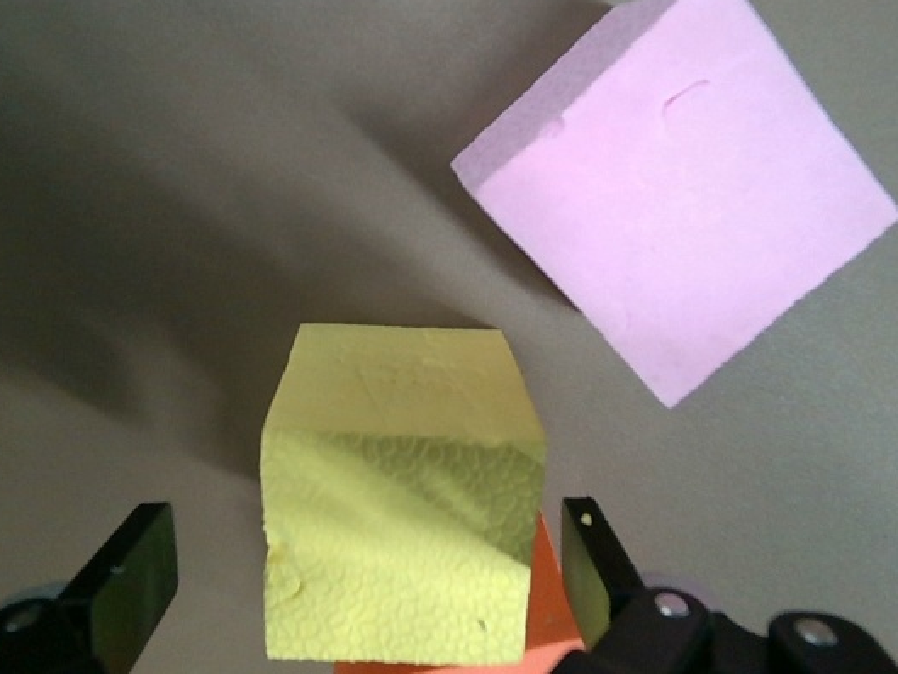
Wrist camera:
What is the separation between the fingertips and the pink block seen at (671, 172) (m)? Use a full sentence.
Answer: From the end effector fingertips to the pink block seen at (671, 172) it is 0.106 m.
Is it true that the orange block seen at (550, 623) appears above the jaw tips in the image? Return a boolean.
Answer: False.
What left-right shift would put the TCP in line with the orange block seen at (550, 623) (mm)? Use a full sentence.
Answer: Lining my fingers up with the orange block seen at (550, 623) takes a sideways move of 45 mm to the right.
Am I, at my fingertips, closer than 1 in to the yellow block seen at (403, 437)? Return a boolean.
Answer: False
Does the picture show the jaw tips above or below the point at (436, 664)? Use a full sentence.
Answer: In the picture, the jaw tips are above the point at (436, 664).
